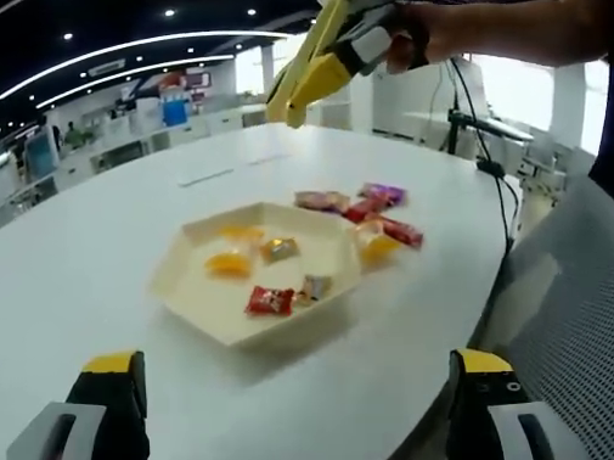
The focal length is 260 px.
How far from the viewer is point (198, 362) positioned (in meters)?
0.174

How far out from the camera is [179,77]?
455.6 centimetres

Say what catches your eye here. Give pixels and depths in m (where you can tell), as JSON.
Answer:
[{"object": "grey mesh chair", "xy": [597, 312]}, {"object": "tray", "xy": [184, 295], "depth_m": 0.231}, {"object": "table", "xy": [44, 275]}]

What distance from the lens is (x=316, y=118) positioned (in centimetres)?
325.3

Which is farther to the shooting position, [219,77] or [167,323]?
[219,77]

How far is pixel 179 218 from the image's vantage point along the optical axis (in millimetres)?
392

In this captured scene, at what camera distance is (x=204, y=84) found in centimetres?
448.8

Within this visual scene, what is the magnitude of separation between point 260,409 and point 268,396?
0.039ft

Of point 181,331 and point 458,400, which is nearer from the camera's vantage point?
point 458,400

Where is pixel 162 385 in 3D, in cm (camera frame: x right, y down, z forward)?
(-11.2, 12.0, 15.0)

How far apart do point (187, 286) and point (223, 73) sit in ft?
19.862

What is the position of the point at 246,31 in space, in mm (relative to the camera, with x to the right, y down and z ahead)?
(-1259, -4395, 4276)

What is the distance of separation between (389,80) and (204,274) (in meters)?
5.145

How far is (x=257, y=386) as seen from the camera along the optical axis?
0.522ft

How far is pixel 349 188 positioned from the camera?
0.474 m

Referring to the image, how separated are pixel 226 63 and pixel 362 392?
6331 mm

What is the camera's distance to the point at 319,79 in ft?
0.536

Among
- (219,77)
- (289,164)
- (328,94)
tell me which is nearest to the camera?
(328,94)
